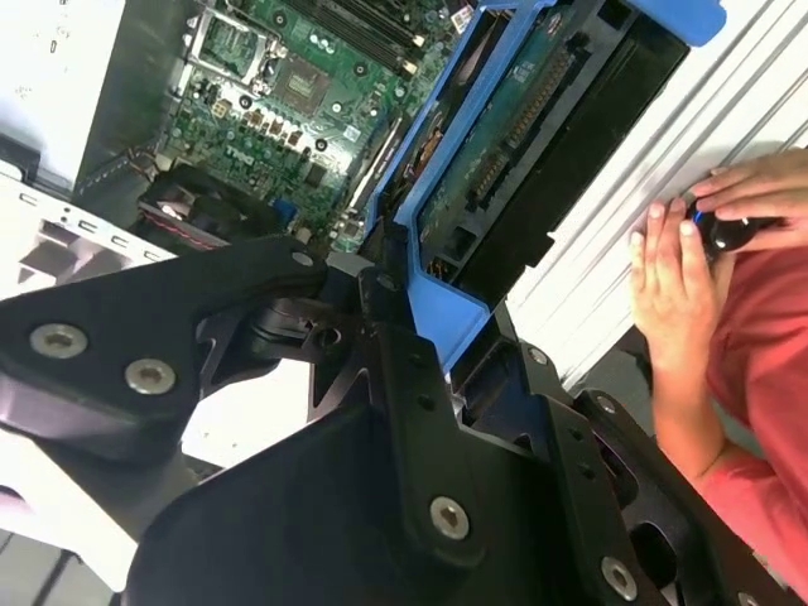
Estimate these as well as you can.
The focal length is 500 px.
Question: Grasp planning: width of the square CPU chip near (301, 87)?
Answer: I'd put it at 4.1 centimeters.

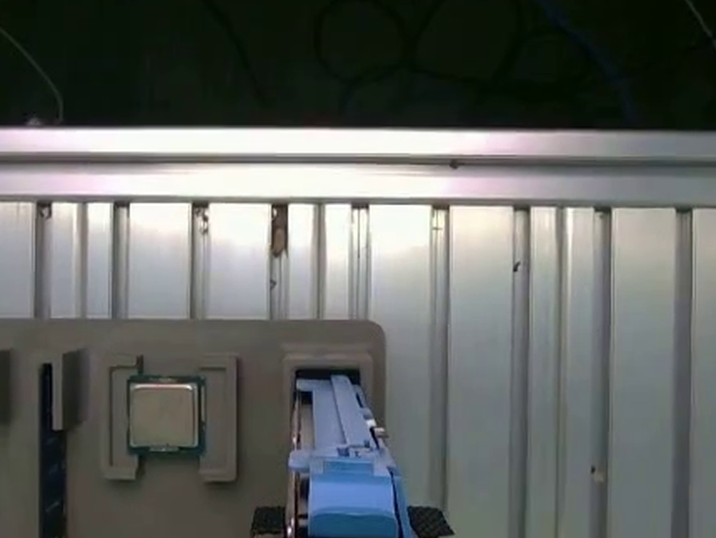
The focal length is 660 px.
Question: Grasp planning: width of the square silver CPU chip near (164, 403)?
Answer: I'd put it at 3.4 centimeters.

